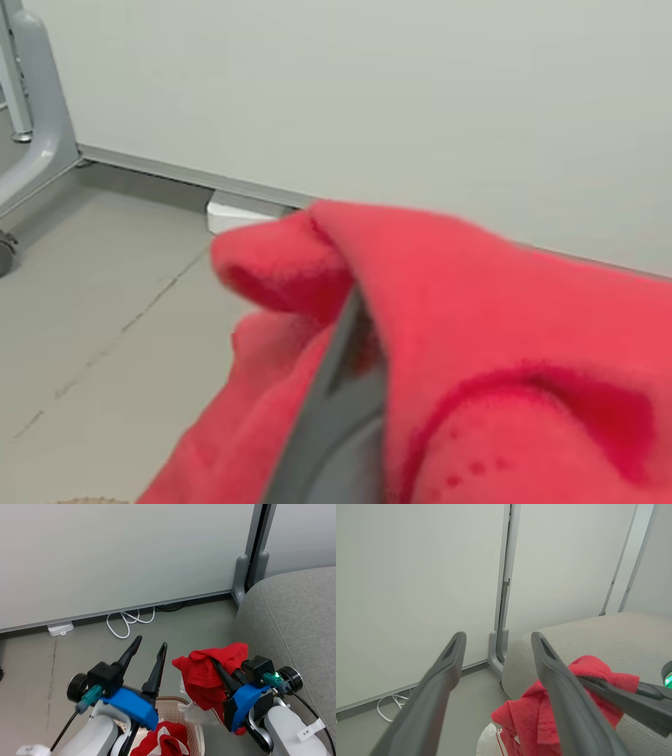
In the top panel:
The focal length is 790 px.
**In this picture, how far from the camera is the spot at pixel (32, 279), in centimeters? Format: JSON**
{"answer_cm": 89.8}

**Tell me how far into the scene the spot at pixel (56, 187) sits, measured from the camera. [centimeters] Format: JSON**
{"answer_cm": 103.9}

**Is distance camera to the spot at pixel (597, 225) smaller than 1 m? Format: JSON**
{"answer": true}

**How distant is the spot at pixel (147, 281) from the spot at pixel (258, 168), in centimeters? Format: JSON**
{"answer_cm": 17.3}

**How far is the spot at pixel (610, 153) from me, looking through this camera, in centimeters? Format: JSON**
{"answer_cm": 68.7}

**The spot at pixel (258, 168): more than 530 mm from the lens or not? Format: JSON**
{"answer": true}

